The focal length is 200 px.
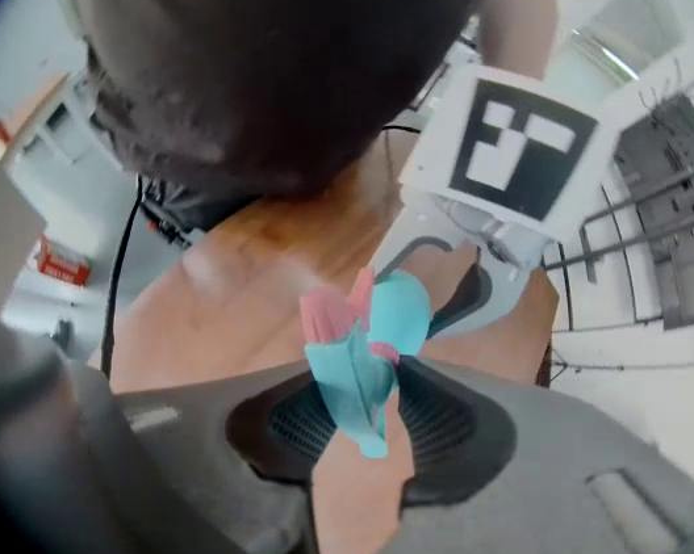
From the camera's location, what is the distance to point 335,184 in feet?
0.930

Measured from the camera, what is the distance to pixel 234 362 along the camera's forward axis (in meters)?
0.221

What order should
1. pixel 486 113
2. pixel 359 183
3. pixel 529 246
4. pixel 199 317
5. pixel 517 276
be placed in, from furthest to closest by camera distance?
pixel 359 183, pixel 199 317, pixel 517 276, pixel 529 246, pixel 486 113

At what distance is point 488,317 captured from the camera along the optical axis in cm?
13.9

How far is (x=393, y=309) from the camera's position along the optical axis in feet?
0.557

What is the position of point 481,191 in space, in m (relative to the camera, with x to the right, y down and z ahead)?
(0.063, -0.040, 0.075)

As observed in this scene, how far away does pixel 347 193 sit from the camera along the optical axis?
0.284 metres

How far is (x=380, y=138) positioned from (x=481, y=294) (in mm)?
331

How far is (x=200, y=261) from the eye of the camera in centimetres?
23.2

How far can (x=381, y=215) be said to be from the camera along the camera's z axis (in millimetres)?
288

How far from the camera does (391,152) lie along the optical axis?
1.028 feet

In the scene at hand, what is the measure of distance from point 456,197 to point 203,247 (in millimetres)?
287

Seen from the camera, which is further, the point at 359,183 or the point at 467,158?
the point at 359,183

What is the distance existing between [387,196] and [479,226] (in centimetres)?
21.8

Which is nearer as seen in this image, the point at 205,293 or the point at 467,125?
the point at 467,125

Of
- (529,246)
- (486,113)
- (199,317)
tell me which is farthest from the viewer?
(199,317)

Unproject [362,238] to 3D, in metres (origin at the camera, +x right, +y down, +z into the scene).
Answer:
(0.021, -0.055, 0.276)

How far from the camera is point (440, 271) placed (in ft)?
0.957

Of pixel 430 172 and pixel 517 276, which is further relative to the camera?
pixel 517 276

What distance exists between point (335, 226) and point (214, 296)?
181mm

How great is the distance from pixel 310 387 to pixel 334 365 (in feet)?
0.051

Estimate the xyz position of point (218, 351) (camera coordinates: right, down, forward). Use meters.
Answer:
(-0.155, 0.091, 0.219)

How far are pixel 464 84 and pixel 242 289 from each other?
272 millimetres
